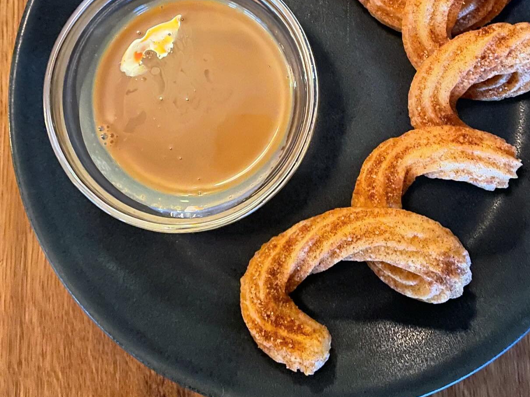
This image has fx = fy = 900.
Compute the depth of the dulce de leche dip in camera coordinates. About 32.2 cm
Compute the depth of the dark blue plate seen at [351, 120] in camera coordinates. About 32.2 cm
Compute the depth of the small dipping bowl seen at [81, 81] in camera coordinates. About 32.5 cm
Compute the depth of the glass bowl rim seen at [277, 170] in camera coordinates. About 31.1 cm
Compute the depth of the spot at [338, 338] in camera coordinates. About 31.1 cm
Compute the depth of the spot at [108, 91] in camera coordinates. About 32.5 cm
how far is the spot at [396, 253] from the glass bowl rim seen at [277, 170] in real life About 5.0 cm
